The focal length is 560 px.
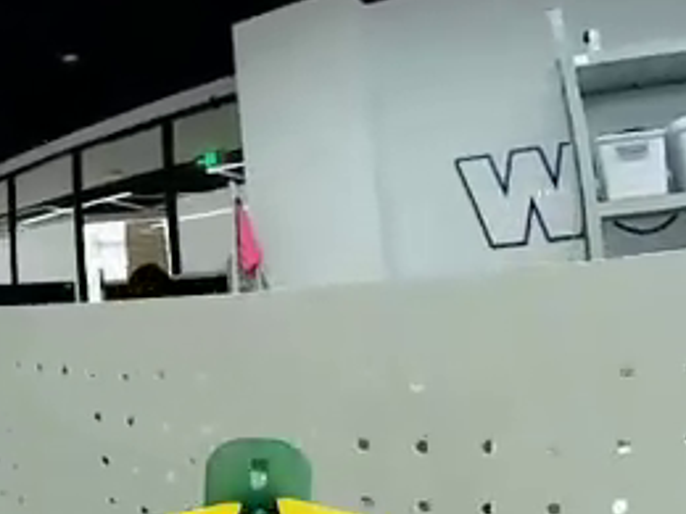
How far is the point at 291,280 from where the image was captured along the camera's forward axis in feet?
9.302

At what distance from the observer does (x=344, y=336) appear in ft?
0.718

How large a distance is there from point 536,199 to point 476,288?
252.7 centimetres

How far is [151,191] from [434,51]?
237.0 centimetres

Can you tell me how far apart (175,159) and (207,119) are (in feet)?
1.263

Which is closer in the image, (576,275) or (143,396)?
(576,275)

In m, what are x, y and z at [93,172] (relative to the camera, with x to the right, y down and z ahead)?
(-2.026, -0.697, 4.214)

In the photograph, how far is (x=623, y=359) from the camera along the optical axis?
177mm

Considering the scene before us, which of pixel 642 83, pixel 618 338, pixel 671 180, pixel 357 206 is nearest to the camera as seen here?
pixel 618 338

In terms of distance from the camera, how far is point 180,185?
154.04 inches

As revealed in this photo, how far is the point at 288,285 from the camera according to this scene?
283.8 cm

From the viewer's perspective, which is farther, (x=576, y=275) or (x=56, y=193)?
(x=56, y=193)

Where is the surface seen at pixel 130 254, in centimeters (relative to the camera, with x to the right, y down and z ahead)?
(-162.8, -1.6, 408.6)

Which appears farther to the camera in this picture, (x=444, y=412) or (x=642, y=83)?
(x=642, y=83)

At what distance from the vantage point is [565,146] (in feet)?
8.174

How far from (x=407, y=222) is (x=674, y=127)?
1.407 meters

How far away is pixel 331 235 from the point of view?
2.760 meters

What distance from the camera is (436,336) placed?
204 mm

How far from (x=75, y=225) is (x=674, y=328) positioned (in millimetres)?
4718

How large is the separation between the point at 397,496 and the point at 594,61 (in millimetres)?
2095

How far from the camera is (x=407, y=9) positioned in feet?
9.105

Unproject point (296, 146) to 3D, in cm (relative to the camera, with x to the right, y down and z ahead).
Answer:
(-23.0, -56.9, 283.0)

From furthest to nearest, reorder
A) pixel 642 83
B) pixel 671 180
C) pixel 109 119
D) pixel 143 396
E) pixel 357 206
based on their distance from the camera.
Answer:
pixel 109 119 > pixel 357 206 > pixel 642 83 > pixel 671 180 > pixel 143 396
